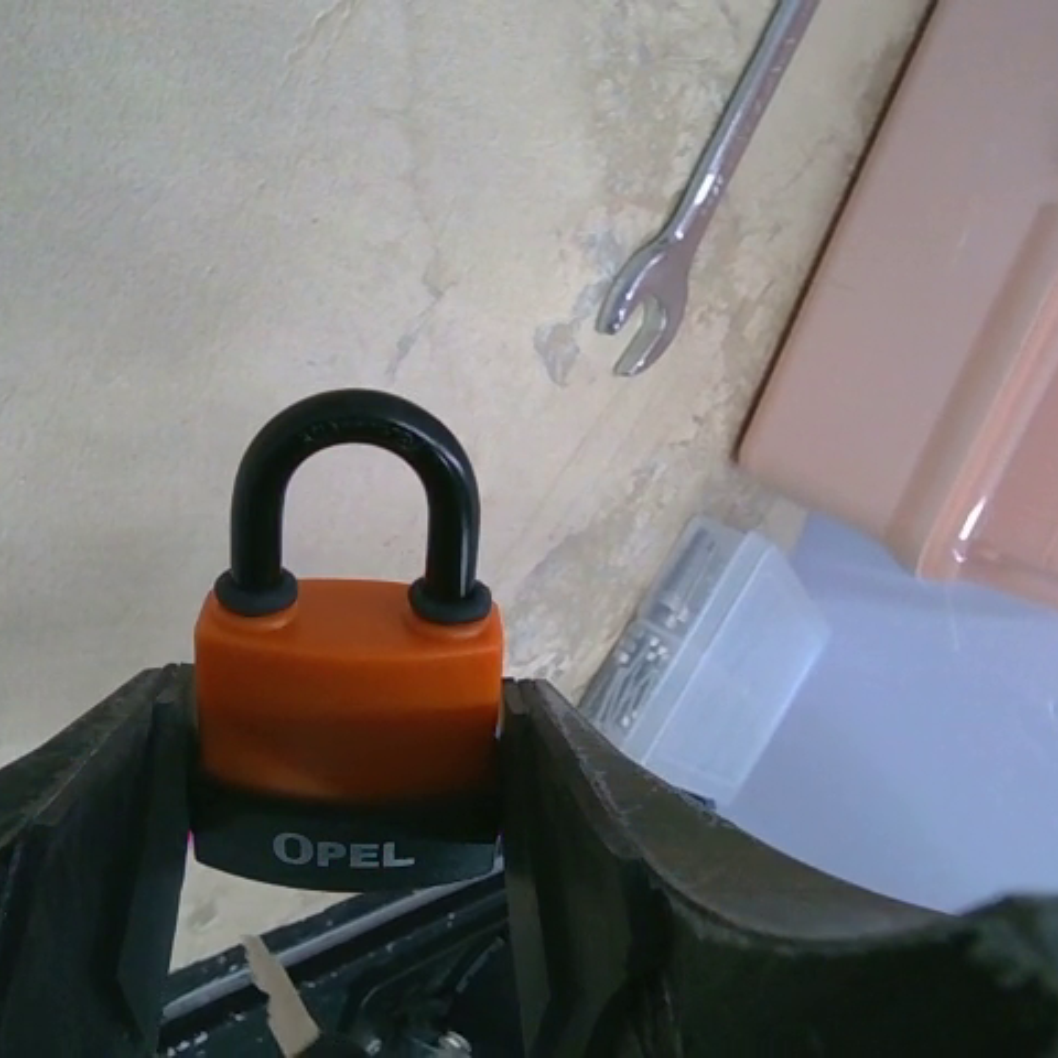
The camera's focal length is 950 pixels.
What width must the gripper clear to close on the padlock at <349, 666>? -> 4.0cm
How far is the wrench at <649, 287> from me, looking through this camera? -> 36.0cm
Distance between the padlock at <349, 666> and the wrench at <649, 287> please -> 28.1cm
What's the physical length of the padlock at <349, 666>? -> 6.8cm
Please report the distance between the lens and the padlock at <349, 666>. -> 12.3cm
